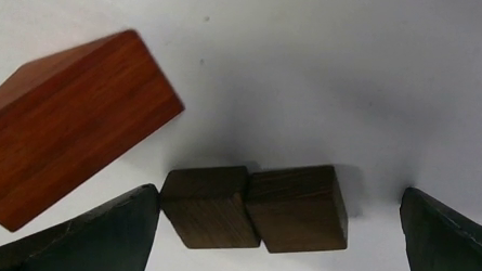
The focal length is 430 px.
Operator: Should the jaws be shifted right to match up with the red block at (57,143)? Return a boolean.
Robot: false
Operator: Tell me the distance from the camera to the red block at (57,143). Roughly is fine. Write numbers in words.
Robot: eleven centimetres
